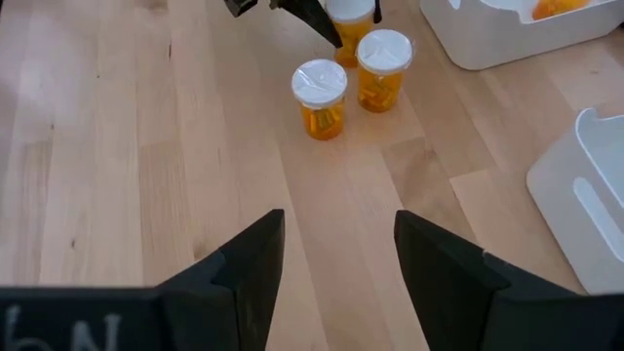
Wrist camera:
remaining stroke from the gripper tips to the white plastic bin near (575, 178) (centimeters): 10
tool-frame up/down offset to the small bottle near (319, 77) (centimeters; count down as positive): -4
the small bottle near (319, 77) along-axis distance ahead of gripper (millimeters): 171
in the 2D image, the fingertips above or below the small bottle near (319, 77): below
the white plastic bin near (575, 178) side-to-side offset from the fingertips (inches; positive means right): 7
